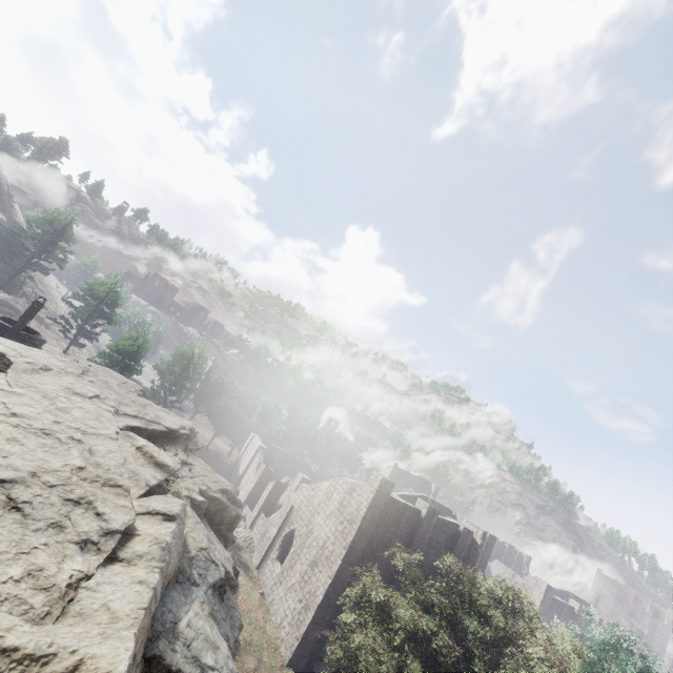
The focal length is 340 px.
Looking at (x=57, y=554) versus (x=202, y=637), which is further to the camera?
(x=202, y=637)

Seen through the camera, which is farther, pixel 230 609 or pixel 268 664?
pixel 268 664

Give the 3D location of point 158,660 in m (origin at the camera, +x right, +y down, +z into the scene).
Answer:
(-2.47, 4.49, 4.66)

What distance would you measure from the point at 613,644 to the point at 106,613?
104ft

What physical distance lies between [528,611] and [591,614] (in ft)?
45.0

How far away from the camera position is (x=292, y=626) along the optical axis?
22375 mm

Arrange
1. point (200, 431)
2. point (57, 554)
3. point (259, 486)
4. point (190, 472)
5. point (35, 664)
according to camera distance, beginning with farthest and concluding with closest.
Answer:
point (200, 431)
point (259, 486)
point (190, 472)
point (57, 554)
point (35, 664)

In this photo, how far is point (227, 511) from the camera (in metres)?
11.6

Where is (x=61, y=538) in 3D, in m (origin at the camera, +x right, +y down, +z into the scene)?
(-3.87, 2.85, 4.73)

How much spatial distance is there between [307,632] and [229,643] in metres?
19.0

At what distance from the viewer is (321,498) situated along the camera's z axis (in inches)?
1116

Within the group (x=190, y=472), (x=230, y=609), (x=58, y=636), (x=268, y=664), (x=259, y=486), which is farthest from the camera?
(x=259, y=486)

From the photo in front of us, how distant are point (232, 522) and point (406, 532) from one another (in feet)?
57.4

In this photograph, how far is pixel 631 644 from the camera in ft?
74.1

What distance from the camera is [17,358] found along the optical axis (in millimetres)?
8578

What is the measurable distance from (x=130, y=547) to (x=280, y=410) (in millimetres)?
63853

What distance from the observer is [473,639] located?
14.1 metres

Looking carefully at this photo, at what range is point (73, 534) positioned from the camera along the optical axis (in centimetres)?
488

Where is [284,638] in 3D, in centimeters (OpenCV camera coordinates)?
(-350, 2034, 2264)

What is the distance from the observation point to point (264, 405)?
2399 inches

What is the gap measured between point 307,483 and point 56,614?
4098cm

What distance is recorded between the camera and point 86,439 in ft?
23.0

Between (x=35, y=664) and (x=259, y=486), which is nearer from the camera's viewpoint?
(x=35, y=664)
